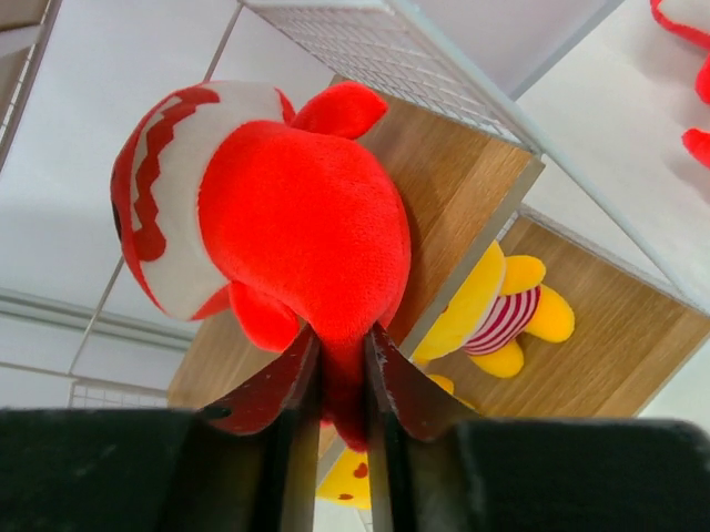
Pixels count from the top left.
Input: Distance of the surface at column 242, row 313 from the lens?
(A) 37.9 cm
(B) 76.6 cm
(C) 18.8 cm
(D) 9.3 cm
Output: C
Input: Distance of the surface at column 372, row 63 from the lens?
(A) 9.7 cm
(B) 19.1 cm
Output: B
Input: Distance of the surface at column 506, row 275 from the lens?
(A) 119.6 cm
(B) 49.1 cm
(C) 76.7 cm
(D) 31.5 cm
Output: D
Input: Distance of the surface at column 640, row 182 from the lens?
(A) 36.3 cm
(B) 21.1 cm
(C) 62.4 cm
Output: A
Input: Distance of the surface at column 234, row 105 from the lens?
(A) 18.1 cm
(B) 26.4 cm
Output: A
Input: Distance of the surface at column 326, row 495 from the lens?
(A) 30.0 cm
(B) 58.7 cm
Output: A
